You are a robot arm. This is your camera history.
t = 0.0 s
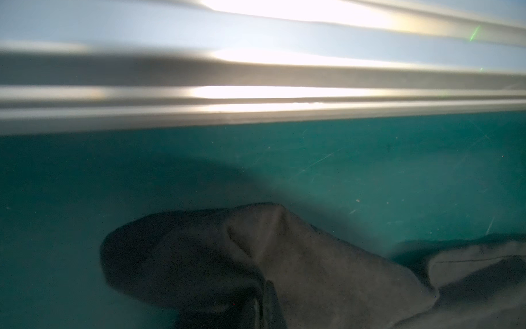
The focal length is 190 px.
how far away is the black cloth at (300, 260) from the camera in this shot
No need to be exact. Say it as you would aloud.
Twelve centimetres
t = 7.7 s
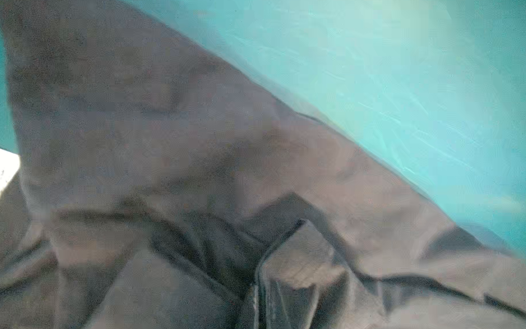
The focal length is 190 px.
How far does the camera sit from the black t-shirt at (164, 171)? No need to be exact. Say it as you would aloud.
Eleven centimetres
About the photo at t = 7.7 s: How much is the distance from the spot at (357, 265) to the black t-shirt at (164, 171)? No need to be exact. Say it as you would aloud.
Fifteen centimetres
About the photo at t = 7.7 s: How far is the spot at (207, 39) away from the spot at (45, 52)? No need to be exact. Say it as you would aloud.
Eight centimetres
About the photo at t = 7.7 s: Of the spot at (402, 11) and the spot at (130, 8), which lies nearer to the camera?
The spot at (130, 8)
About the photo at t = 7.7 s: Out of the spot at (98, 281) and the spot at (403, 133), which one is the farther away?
The spot at (403, 133)
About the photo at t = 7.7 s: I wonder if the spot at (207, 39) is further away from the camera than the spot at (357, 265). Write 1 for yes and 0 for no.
0
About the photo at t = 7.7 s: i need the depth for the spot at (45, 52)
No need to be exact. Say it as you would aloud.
Ten centimetres
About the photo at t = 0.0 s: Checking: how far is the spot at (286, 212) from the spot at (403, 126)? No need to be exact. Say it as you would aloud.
Fifteen centimetres
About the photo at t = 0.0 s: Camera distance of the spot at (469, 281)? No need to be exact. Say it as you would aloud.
Sixteen centimetres
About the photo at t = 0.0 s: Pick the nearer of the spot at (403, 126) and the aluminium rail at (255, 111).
The aluminium rail at (255, 111)
